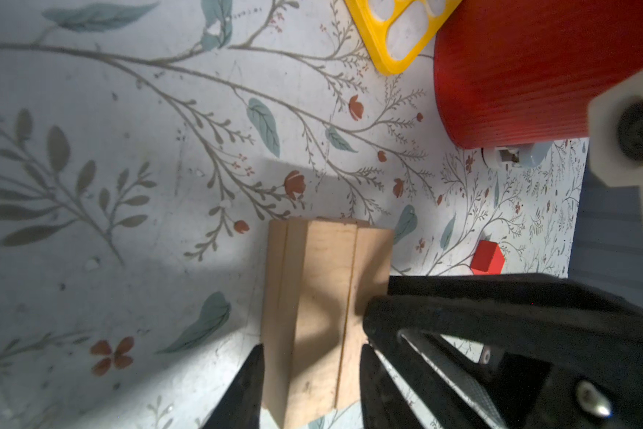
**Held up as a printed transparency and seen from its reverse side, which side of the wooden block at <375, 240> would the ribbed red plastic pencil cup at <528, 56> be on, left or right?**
left

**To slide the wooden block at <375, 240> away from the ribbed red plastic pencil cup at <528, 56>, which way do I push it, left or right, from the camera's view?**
left

